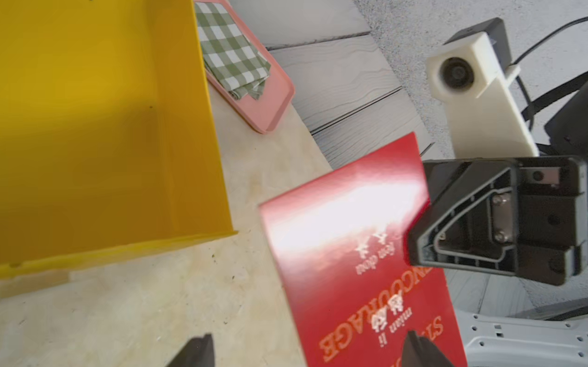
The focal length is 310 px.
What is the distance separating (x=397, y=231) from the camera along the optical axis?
155mm

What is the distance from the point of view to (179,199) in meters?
0.219

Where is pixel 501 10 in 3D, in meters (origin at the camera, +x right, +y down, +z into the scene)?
(0.358, -0.281, 0.517)

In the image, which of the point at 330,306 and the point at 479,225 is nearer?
the point at 330,306

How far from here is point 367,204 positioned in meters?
0.144

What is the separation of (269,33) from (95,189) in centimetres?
62.8

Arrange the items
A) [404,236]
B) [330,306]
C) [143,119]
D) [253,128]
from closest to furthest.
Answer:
[330,306], [404,236], [143,119], [253,128]

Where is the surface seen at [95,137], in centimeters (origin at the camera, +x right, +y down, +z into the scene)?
(-12.4, -2.7, 19.6)

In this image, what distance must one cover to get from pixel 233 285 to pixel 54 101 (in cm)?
28.0

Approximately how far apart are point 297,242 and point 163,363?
0.260 m

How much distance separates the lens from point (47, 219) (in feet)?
0.554

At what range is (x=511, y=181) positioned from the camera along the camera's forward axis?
0.566ft

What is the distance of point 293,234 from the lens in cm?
12.5

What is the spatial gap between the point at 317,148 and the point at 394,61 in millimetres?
235

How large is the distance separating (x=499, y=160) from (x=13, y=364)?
35.5 centimetres

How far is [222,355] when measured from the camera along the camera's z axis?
13.87 inches

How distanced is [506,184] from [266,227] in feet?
0.463

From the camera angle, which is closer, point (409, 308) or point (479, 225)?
point (409, 308)

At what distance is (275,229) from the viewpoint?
0.121 m

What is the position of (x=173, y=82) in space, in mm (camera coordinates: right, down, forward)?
(-86, -68, 222)

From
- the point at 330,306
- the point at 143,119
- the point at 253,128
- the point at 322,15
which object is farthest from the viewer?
the point at 322,15

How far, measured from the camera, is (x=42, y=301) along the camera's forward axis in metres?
0.260

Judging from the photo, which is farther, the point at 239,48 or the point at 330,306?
the point at 239,48
